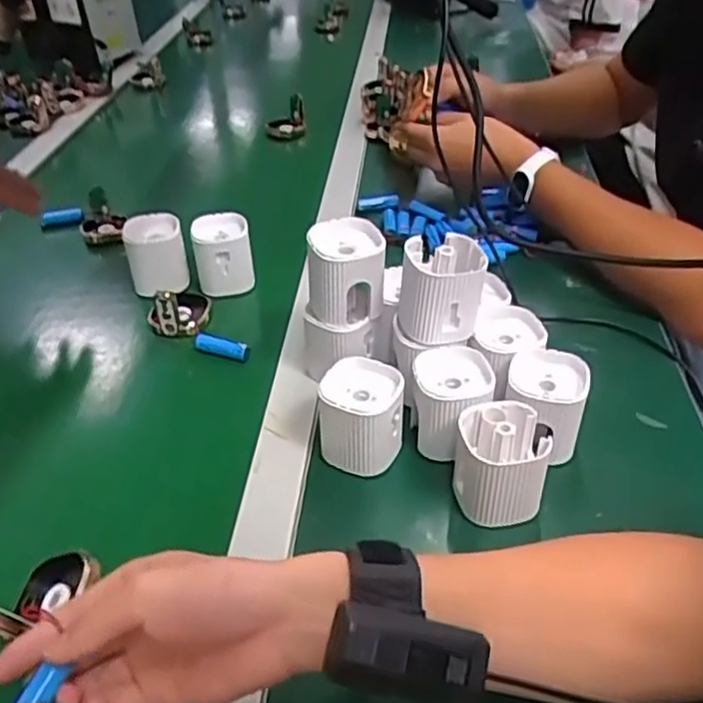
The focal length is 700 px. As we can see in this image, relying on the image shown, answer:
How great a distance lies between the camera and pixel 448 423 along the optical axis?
19.13 inches

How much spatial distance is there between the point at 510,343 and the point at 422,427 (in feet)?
0.350

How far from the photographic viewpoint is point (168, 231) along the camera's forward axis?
70.8 centimetres

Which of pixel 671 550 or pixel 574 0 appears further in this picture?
pixel 574 0

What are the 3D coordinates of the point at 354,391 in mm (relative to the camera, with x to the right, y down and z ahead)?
(2, 29, 500)

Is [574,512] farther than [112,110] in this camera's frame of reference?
No

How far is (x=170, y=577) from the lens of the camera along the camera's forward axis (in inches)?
12.79

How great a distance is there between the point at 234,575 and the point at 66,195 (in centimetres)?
138.9

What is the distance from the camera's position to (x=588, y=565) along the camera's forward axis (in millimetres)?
355

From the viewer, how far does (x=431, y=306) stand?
0.501 metres

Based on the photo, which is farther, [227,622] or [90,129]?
[90,129]

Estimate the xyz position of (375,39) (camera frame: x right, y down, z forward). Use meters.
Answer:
(0.065, -0.834, 1.875)

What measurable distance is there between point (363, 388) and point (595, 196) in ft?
1.108

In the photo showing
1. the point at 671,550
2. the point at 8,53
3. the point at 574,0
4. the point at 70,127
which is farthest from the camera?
the point at 574,0

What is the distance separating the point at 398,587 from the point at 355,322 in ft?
0.875

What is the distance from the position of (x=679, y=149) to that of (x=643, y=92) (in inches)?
13.52

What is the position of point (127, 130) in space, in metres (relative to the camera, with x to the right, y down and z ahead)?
(-0.450, -0.444, 1.408)

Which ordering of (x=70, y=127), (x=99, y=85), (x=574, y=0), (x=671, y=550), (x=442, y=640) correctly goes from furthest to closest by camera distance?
(x=574, y=0) > (x=99, y=85) > (x=70, y=127) > (x=671, y=550) > (x=442, y=640)

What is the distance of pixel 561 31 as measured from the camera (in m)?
1.989

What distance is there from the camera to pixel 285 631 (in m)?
0.325

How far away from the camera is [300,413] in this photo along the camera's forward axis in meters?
0.558

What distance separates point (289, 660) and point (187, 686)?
52 millimetres

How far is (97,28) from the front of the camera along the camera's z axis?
1.386 metres
